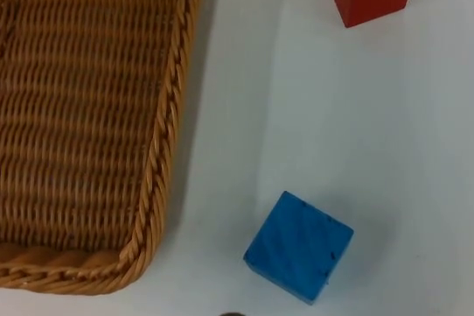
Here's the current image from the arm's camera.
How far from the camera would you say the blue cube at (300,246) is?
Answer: 31.8 centimeters
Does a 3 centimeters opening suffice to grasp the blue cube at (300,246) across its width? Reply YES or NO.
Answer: NO
